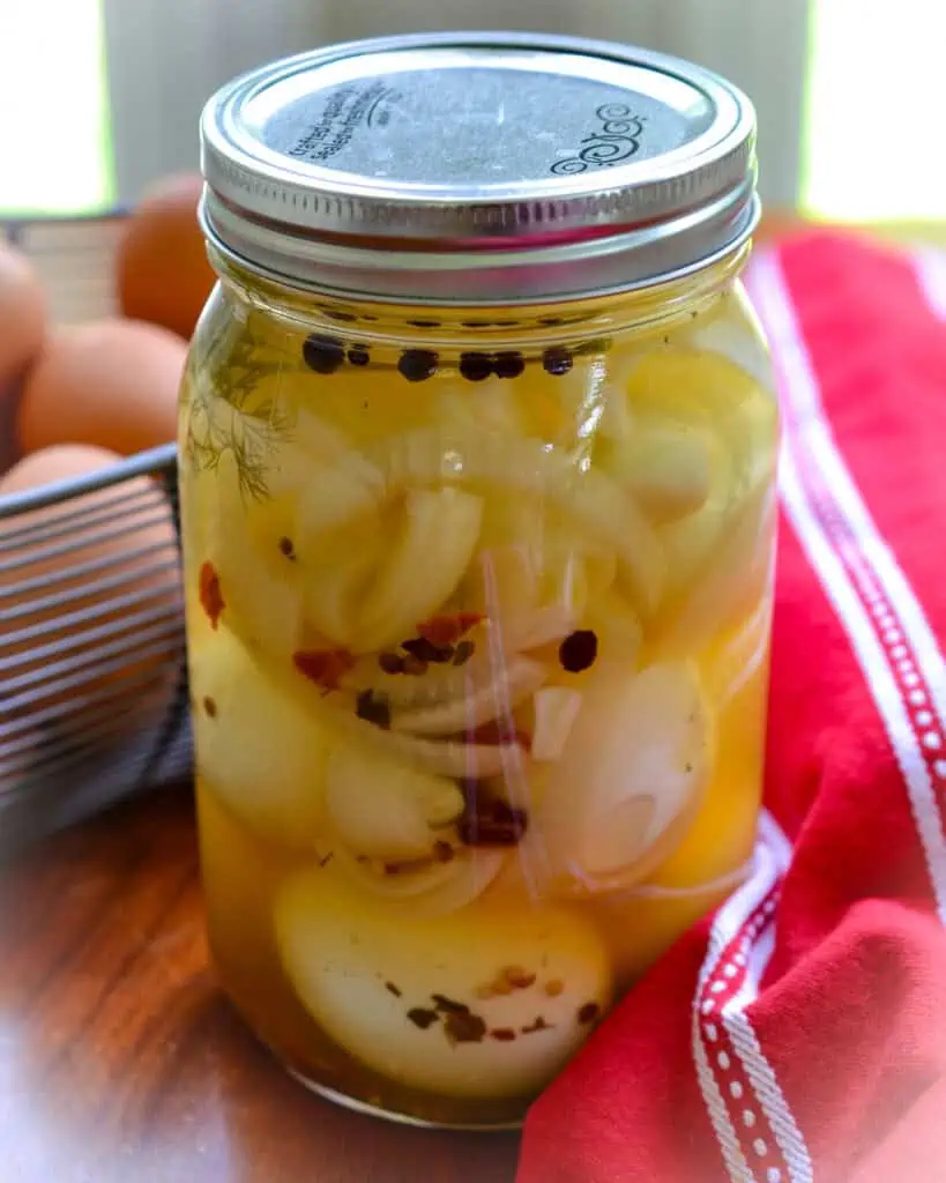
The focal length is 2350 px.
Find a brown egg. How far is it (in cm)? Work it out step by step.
Pixel: (103, 388)
Edge pixels: (16, 415), (184, 363)
Size in pixels = sqrt((184 - 16)^2 + (415 - 363)^2) = 176 px
Actual size ≈ 3.9 cm
Distance = focal length * actual size / size in pixels = 2350 * 3.9 / 176 = 52.1 cm
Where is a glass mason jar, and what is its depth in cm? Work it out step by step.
Pixel: (469, 548)
Edge pixels: (445, 1120), (494, 43)
Size in pixels = sqrt((494 - 445)^2 + (1120 - 43)^2) = 1078 px
Actual size ≈ 18.2 cm
Distance = focal length * actual size / size in pixels = 2350 * 18.2 / 1078 = 39.7 cm
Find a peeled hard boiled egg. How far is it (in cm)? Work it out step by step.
Pixel: (444, 986)
Edge pixels: (281, 950), (595, 1019)
Size in pixels = sqrt((595 - 281)^2 + (1019 - 950)^2) = 321 px
Actual size ≈ 5.7 cm
Distance = focal length * actual size / size in pixels = 2350 * 5.7 / 321 = 41.7 cm
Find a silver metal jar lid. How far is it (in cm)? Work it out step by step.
Pixel: (481, 165)
Edge pixels: (206, 170), (754, 165)
Size in pixels = sqrt((754 - 206)^2 + (170 - 165)^2) = 548 px
Actual size ≈ 9.0 cm
Distance = focal length * actual size / size in pixels = 2350 * 9.0 / 548 = 38.6 cm
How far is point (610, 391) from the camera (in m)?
0.387
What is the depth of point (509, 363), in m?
0.380
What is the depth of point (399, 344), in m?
0.380
